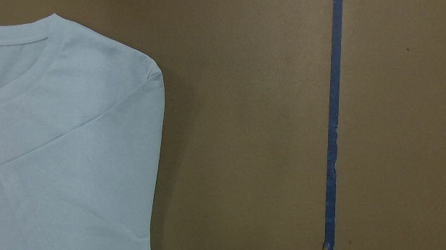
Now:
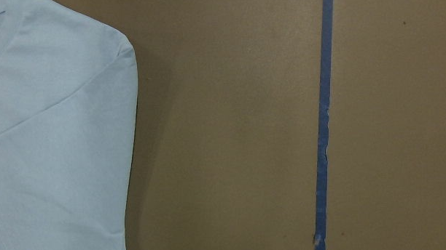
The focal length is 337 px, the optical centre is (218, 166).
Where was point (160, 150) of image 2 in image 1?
[183, 162]
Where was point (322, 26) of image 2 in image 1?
[331, 52]
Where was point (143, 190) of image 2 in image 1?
[168, 199]
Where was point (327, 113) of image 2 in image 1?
[336, 130]
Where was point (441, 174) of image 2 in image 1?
[442, 188]
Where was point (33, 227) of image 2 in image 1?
[68, 231]
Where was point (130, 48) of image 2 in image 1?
[158, 72]
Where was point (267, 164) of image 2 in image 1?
[280, 177]
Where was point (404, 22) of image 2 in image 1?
[408, 49]
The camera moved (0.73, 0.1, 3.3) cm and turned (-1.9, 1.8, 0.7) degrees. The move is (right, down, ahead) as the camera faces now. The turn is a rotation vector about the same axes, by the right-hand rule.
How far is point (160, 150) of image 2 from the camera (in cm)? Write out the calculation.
In image 1: (183, 162)
Lens distortion: small
With the camera's turn undone = (183, 162) rotated by (1.9, -1.8, -0.7) degrees = (172, 151)
Parallax in x = 172 - 160 = 12 px
Pixels from centre = 172 - 218 = -46 px
Depth = (focal length × move right - pixels from centre × move ahead) / parallax = (337 × 0.73 - (-46) × 3.3) / 12 = (246.01 - (-151.8)) / 12 = 397.81 / 12 = 33.2 cm
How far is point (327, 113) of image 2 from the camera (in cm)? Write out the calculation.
In image 1: (336, 130)
Lens distortion: small
With the camera's turn undone = (336, 130) rotated by (1.9, -1.8, -0.7) degrees = (324, 118)
Parallax in y = 118 - 113 = 5 px, too small to triangulate
Depth ≈ 32.7 cm
